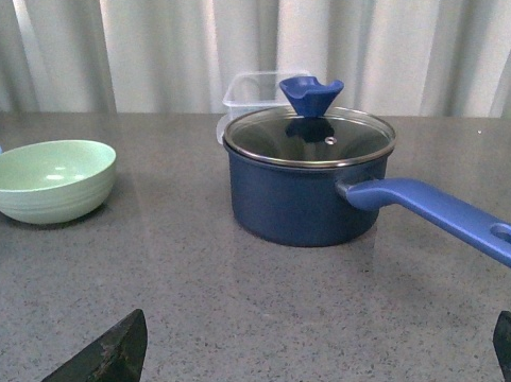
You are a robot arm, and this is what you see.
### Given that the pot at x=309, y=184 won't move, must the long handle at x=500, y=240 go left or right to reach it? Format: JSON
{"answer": "left"}

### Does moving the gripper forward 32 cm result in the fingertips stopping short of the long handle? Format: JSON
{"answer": false}

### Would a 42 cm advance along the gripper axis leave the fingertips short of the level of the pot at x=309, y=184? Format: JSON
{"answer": false}

